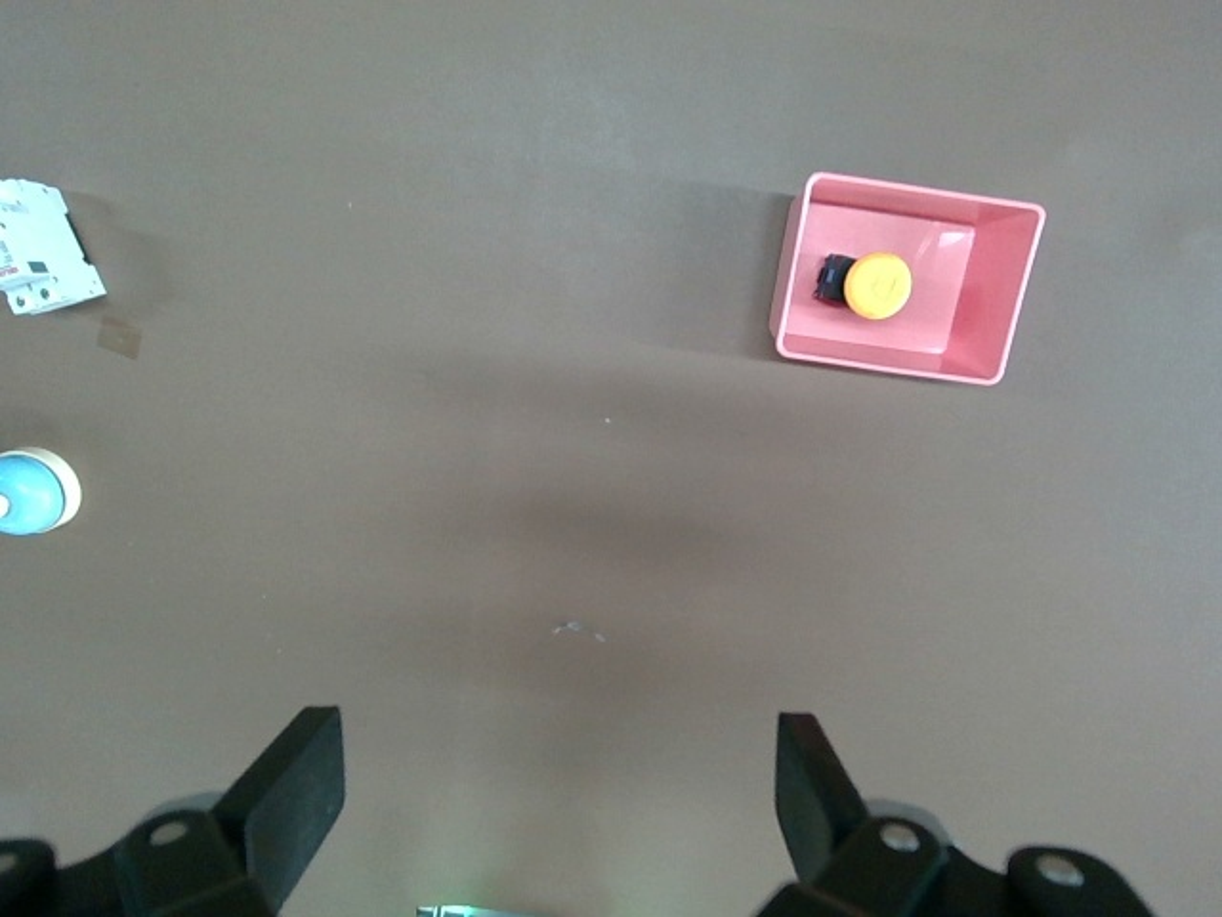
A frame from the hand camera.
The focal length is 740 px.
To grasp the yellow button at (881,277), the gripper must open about 4 centimeters.
